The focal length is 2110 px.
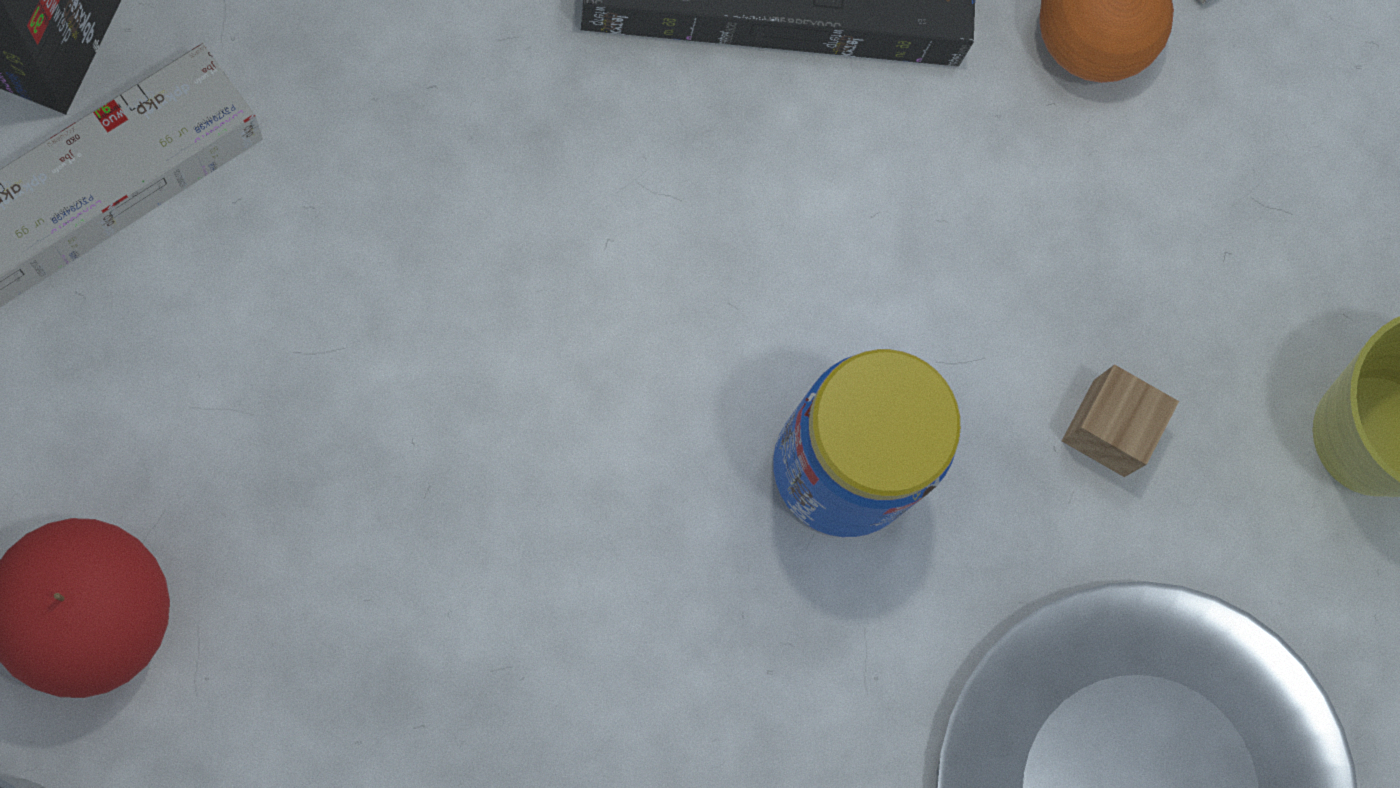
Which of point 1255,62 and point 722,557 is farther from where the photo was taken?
point 1255,62

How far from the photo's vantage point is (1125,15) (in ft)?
3.355

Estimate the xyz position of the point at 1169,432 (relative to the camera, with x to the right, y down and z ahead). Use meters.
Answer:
(0.232, 0.019, 1.043)

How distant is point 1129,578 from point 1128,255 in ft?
0.535

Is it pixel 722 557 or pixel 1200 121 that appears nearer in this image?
pixel 722 557

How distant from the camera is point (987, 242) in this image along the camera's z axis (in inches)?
41.50

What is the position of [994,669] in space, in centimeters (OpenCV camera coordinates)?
(13.9, 13.0, 99.4)

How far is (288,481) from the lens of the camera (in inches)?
39.15

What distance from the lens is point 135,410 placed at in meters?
0.994

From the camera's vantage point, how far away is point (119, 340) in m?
1.000

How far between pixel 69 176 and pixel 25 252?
0.041 metres

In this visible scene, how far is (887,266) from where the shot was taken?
41.19 inches

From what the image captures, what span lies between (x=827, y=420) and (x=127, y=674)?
32.6cm

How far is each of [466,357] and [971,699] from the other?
290mm

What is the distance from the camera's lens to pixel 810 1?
3.392 feet

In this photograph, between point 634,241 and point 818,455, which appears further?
point 634,241

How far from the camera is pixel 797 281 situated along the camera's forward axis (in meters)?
1.040

